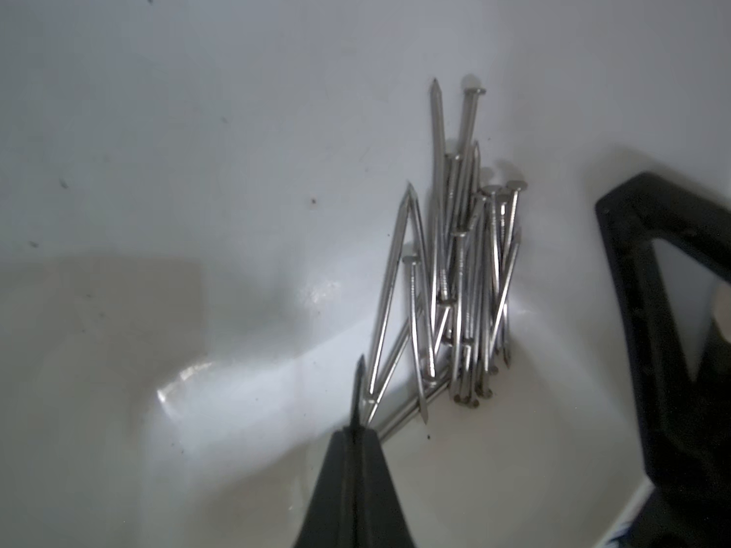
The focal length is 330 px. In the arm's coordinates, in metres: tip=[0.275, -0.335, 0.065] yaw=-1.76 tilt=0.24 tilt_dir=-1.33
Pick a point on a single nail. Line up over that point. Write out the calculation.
Single nail: pixel (360, 382)
Going straight down, the gripper lands at: (340, 359)
Error right in the image ≈ 0.009 m
Error up in the image ≈ -0.013 m
Image right, in the arm's axes = (cos(yaw), sin(yaw)) = (cos(-1.76), sin(-1.76)) = (-0.188, -0.982)
Image up, in the arm's axes = (-sin(yaw), cos(yaw)) = (0.982, -0.188)
Move = error right × image right + error up × image up = 0.009 × (-0.188, -0.982) + (-0.013) × (0.982, -0.188) = (-0.014, -0.006) m
New position = tip + move = (0.275, -0.335) + (-0.014, -0.006) = (0.261, -0.341) m
Distance to move = √((-0.014)² + (-0.006)²) = 0.015 m
Lined up already (within 0.02 m)? 0.015 < 0.02, so yes
